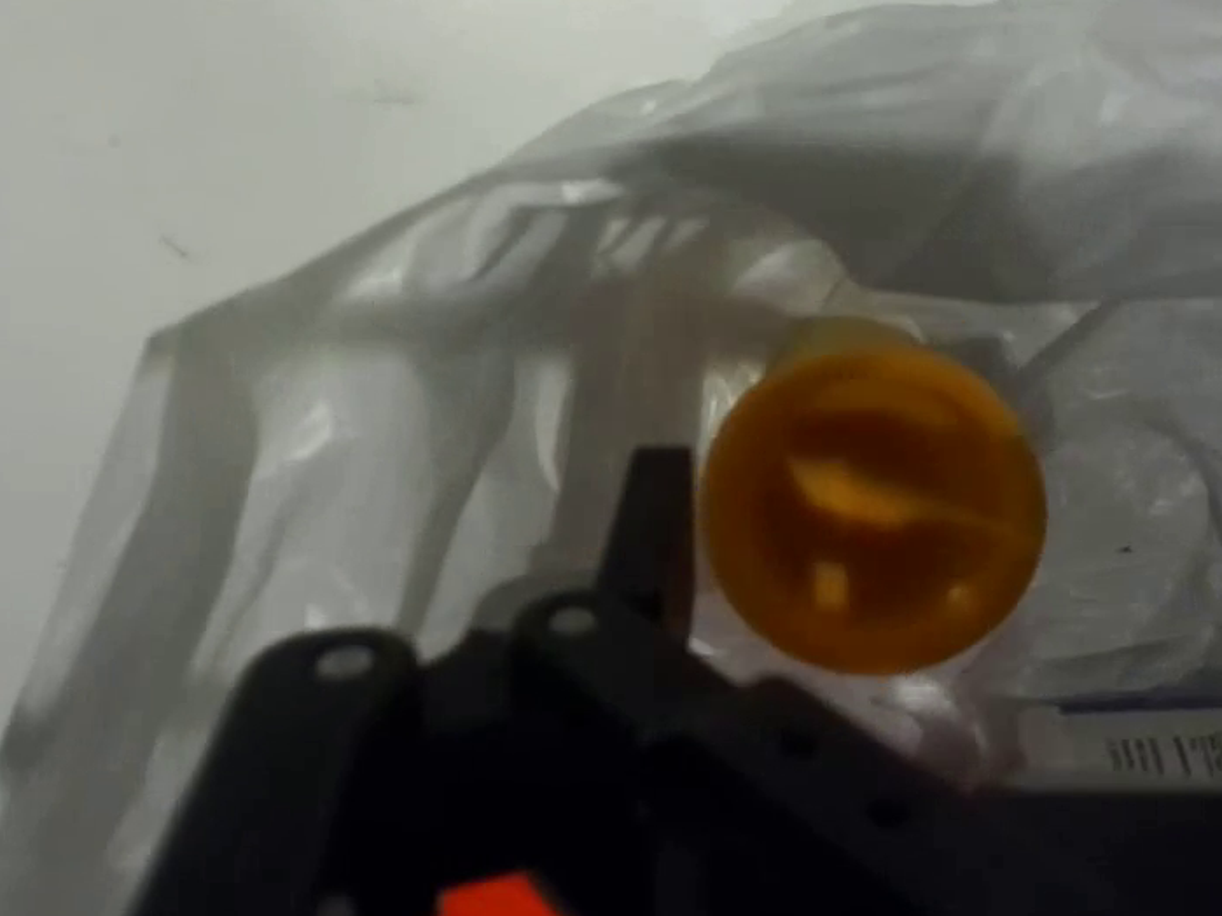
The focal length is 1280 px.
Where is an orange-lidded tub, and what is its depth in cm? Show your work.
Position in the image: (873, 511)
Edge pixels: (733, 407), (1013, 610)
Span in the image = sqrt((1013 - 733)^2 + (610 - 407)^2) = 346 px
Real span ≈ 5.1 cm
Distance = focal length * real span / span in the image = 1280 * 5.1 / 346 = 18.9 cm
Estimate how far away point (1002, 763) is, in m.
0.242
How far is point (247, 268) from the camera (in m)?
0.236
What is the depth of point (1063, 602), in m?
0.247
